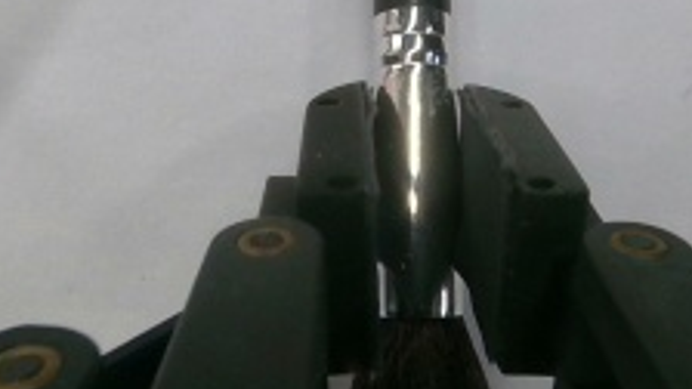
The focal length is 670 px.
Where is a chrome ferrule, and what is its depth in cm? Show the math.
Position in the image: (415, 125)
Edge pixels: (417, 7), (417, 316)
Apparent span = 316 − 7 = 309 px
Real span ≈ 4.6 cm
Distance from the camera = focal length × real span ÷ apparent span = 670 × 4.6 ÷ 309 = 10.0 cm
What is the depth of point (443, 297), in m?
0.100
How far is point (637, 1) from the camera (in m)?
0.118
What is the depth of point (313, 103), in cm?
10.7
